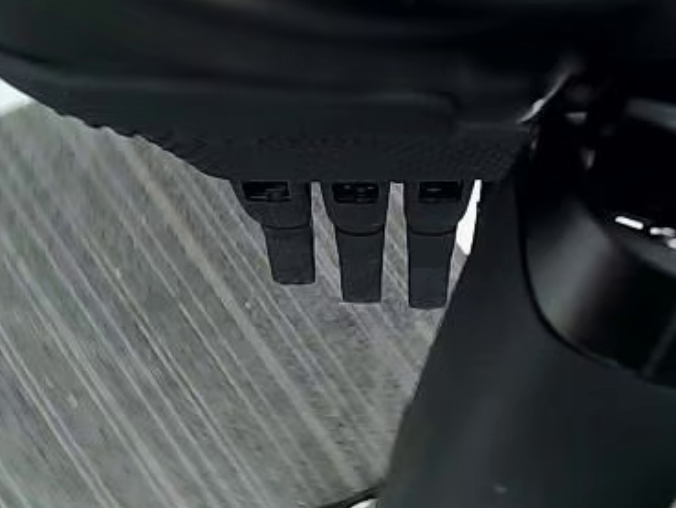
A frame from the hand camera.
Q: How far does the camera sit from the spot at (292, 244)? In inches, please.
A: about 6.0 inches
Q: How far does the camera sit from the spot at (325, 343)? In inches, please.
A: about 23.8 inches
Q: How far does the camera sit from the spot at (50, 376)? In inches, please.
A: about 22.4 inches
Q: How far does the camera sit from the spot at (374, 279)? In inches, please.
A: about 7.0 inches
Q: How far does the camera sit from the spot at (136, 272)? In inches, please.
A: about 23.9 inches
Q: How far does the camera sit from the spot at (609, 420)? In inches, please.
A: about 2.3 inches
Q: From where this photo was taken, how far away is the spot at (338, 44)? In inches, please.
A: about 2.0 inches
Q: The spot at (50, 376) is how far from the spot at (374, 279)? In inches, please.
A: about 19.6 inches
